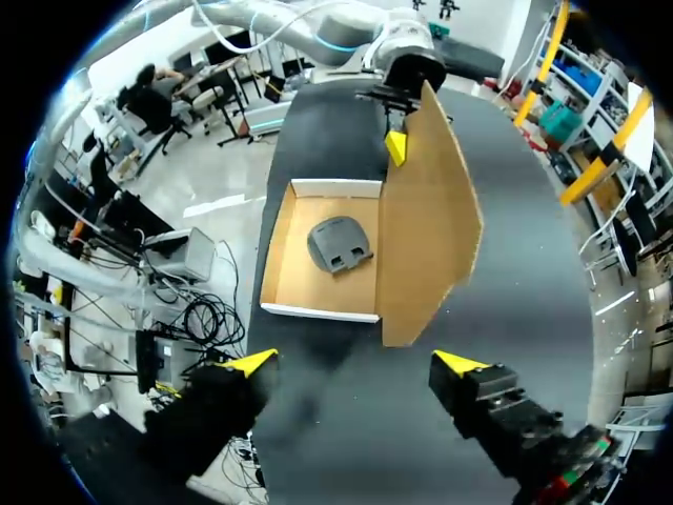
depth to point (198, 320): 900 mm
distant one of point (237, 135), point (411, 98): point (237, 135)
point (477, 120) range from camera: 446 mm
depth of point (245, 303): 954 mm
